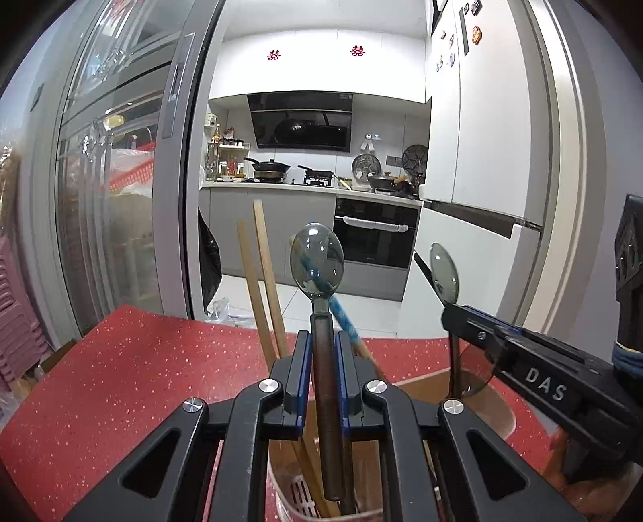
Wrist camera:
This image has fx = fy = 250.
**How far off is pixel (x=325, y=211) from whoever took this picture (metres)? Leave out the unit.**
1.72

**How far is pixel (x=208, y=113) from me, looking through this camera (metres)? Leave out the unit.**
1.70

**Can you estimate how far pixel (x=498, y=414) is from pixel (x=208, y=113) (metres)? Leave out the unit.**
2.50

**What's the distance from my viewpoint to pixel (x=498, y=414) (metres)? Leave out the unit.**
0.12

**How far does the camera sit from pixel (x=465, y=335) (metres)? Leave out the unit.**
0.13

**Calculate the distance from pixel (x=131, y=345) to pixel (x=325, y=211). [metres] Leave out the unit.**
1.56

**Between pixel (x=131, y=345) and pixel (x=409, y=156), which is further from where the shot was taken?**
pixel (x=409, y=156)

